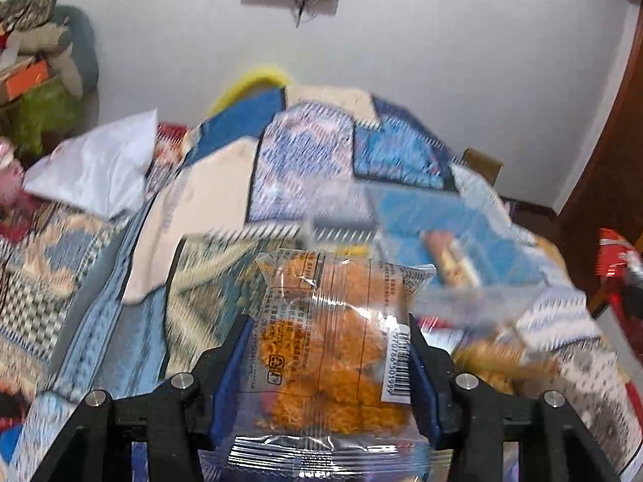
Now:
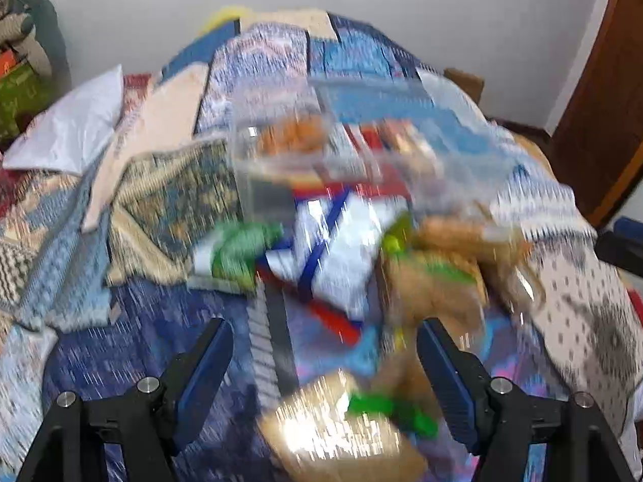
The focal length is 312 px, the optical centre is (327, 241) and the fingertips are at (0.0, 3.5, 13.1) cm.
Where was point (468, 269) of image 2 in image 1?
[503, 388]
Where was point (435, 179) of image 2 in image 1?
[476, 298]
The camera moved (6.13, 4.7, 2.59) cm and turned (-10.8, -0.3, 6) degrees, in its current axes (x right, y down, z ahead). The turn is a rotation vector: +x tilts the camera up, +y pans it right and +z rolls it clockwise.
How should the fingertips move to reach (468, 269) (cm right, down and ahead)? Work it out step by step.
Same point in image 1: (503, 388)
Lens distortion: too large to triangulate
Depth by eye: about 20.6 cm
Right of the camera: about 10.1 cm
Down from the camera: about 2.0 cm
Offset = (right, down, depth) - fingertips = (10.1, 2.0, 20.6) - (0.0, 3.5, 13.1) = (10.1, -1.5, 7.5) cm
Is that point where the fingertips would close? no
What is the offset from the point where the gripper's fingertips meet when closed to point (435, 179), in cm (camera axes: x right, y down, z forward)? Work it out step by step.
Same point in image 1: (476, 298)
Lens distortion: too large to triangulate
Depth by eye: about 25.2 cm
Right of the camera: about 9.3 cm
Down from the camera: about -5.4 cm
Offset = (right, down, depth) - fingertips = (9.3, -5.4, 25.2) - (0.0, 3.5, 13.1) = (9.3, -8.9, 12.1) cm
Is that point where the fingertips would close? no
